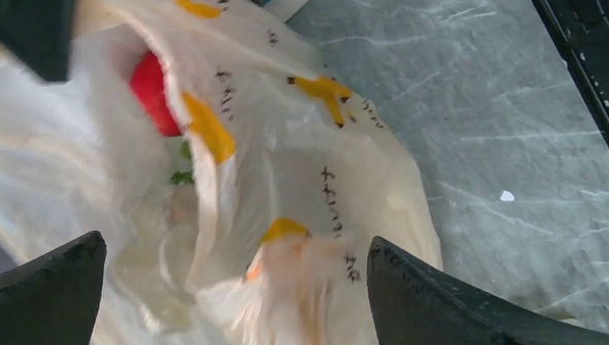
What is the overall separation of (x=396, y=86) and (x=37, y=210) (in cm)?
31.0

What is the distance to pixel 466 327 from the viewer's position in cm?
8.2

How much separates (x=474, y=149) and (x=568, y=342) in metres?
0.33

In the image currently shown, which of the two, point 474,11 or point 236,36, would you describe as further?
point 474,11

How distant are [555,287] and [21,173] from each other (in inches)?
14.67

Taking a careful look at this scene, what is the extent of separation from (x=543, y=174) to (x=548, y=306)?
102mm

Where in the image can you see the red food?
[150, 91]

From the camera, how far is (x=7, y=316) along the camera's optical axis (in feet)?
0.27

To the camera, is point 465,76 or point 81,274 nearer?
point 81,274

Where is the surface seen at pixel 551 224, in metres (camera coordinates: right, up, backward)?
(0.187, -0.040, -0.356)

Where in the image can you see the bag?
[281,178]

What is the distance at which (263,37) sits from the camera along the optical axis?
270 mm

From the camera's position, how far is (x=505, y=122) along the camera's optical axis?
370 mm

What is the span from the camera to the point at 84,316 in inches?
4.81

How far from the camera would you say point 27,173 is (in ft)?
0.64

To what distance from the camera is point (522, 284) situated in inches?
14.33

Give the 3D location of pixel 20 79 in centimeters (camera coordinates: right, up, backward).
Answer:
(-12.2, 4.1, -17.8)

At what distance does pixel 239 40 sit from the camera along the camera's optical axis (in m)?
0.25

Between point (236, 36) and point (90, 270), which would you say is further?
point (236, 36)
